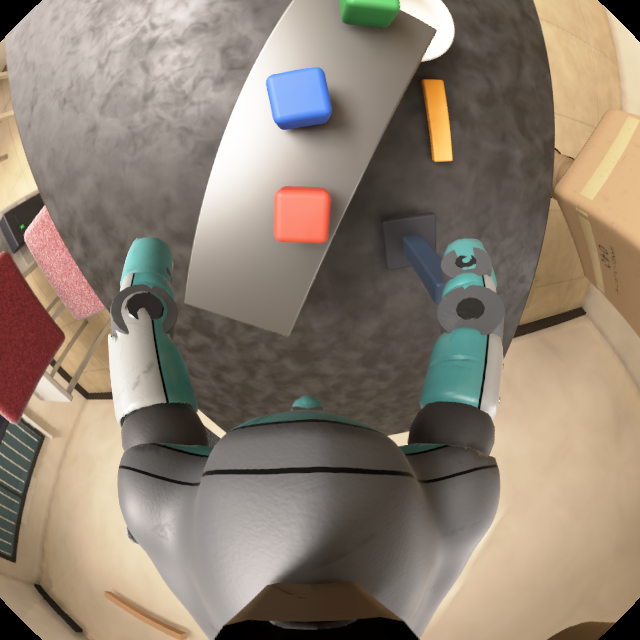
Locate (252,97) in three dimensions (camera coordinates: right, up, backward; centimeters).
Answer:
(-5.6, 18.5, -15.1)

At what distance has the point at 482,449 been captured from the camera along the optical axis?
0.047 m

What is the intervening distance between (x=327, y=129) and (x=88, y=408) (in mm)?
3588

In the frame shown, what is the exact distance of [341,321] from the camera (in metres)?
0.477

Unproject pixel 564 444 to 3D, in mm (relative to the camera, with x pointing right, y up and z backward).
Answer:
(1495, -761, -909)

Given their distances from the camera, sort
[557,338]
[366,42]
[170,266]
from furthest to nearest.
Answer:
[557,338]
[366,42]
[170,266]

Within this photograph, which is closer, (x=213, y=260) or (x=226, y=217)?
(x=226, y=217)

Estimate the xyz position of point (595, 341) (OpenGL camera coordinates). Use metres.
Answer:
(2.350, -0.183, -1.254)

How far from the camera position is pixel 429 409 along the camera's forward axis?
0.060 meters

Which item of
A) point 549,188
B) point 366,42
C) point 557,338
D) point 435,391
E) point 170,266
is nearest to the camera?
point 435,391

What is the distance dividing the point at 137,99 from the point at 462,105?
447 mm

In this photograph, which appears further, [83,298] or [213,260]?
[83,298]

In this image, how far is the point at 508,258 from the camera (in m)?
0.384

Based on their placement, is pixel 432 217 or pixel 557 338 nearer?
pixel 432 217

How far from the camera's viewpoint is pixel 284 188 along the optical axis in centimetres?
17.4

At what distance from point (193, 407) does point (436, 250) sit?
1.355ft

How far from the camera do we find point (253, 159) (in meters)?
0.184

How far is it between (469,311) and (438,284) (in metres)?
0.204

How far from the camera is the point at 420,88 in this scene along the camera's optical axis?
0.213 metres

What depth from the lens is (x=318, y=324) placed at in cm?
48.0

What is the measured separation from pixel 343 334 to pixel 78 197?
576 millimetres

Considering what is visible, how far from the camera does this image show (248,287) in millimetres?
254

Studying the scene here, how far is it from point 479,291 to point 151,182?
0.414 m
